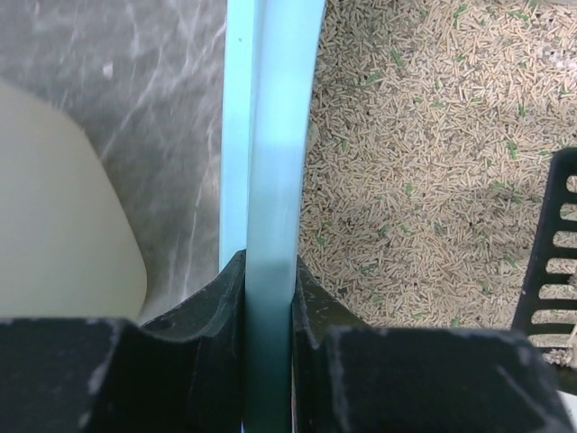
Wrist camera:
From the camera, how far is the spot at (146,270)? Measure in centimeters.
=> about 26.5 cm
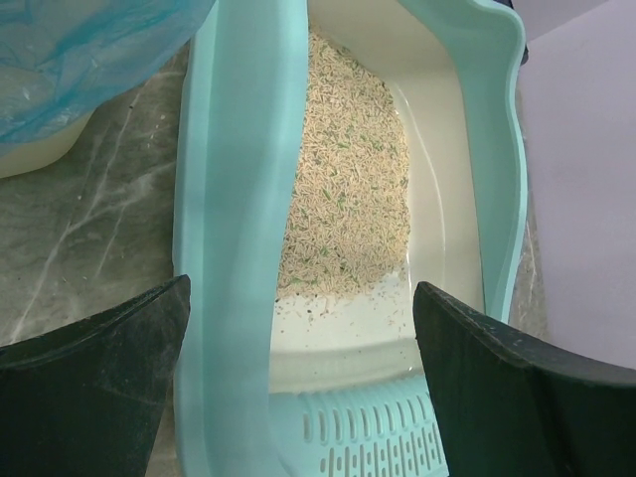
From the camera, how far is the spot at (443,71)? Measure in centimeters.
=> about 45.2 cm
